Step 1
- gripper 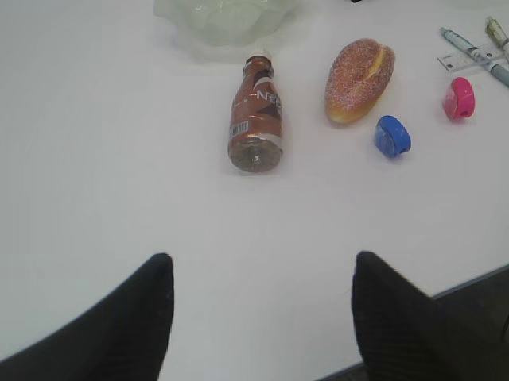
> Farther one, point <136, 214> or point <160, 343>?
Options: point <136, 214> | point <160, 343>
point <136, 214>
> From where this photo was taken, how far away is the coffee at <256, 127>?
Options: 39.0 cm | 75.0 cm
39.0 cm
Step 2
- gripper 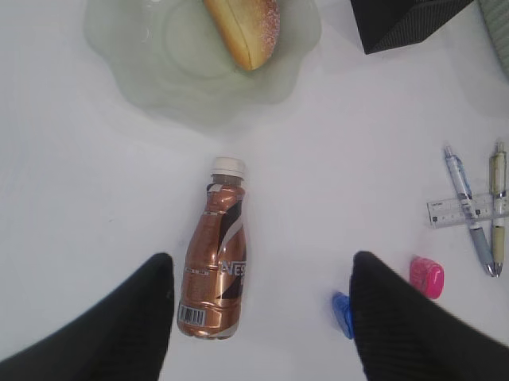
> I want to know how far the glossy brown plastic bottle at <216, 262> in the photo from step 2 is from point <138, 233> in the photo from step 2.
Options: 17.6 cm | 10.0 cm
10.0 cm
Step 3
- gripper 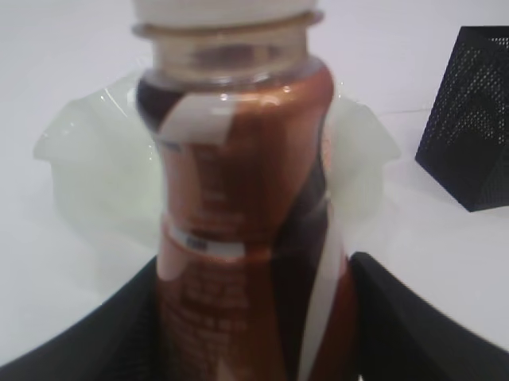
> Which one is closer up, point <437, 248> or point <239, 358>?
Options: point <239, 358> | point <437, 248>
point <239, 358>
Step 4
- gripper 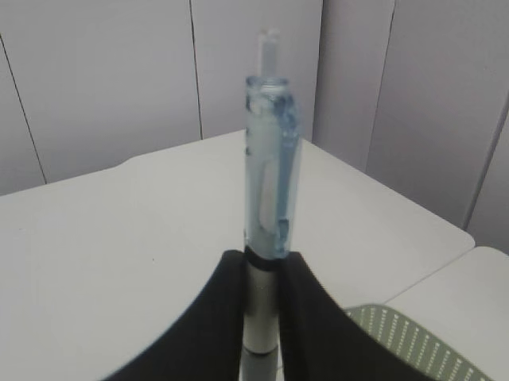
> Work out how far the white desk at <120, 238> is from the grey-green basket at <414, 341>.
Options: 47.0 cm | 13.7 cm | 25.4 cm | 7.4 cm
47.0 cm
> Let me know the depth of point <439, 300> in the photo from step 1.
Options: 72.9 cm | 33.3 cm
33.3 cm
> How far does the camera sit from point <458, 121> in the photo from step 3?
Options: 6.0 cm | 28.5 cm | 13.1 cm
28.5 cm
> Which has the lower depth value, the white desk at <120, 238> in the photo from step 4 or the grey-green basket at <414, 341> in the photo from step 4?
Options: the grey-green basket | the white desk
the grey-green basket
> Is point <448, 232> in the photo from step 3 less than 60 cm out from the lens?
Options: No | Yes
Yes
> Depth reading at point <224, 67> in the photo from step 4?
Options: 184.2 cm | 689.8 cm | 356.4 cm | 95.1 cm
95.1 cm
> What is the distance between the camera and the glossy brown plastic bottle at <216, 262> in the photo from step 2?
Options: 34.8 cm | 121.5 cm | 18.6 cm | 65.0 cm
34.8 cm
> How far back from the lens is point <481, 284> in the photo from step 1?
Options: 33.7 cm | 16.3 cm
33.7 cm
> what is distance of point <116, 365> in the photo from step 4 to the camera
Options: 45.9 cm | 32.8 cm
45.9 cm
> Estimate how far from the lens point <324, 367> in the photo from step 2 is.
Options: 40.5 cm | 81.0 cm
40.5 cm
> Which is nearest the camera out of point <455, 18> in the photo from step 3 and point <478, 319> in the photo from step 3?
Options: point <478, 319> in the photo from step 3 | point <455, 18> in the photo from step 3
point <478, 319> in the photo from step 3
